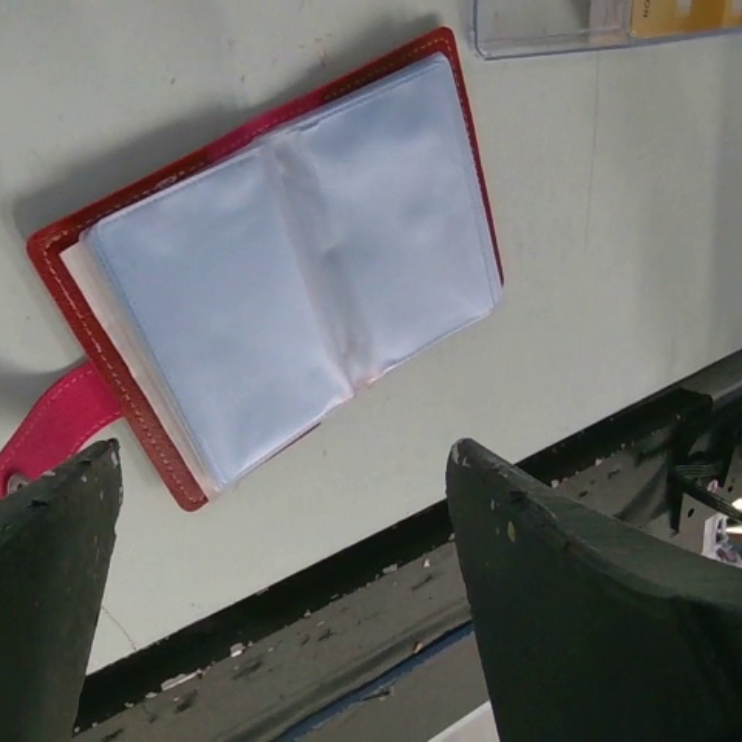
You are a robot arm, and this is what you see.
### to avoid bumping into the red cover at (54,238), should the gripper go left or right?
Right

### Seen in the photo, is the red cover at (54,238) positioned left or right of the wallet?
Left

